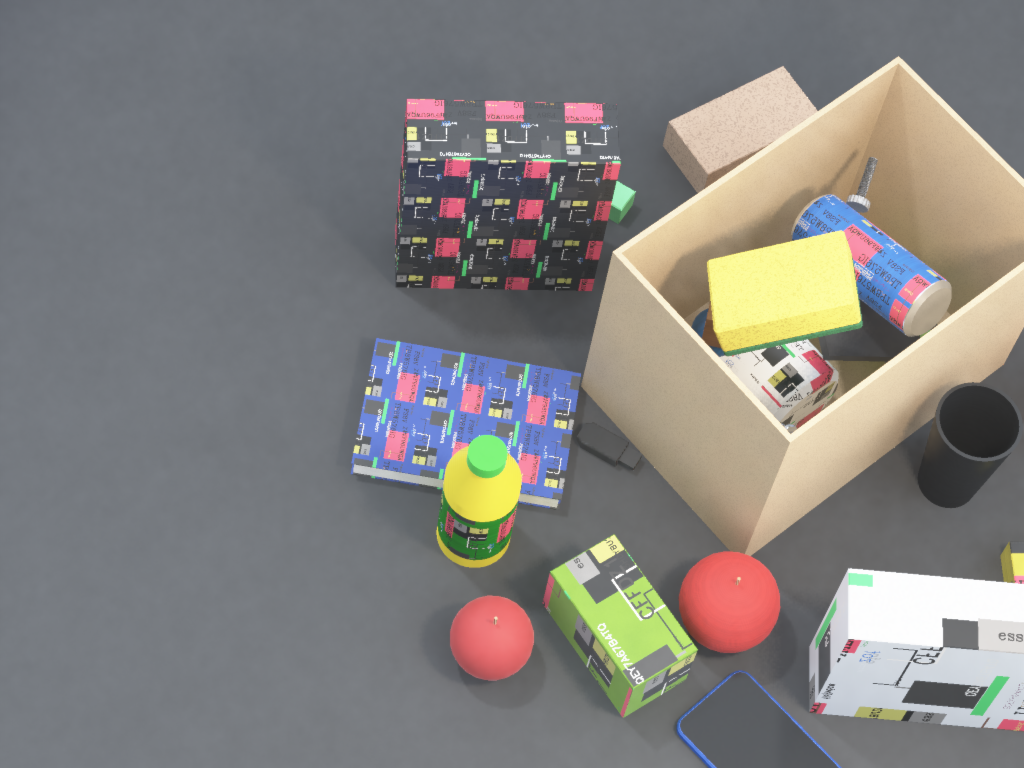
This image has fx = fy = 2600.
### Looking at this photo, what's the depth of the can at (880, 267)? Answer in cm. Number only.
204

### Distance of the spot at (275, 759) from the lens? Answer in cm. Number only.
198

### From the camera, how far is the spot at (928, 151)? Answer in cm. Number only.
210

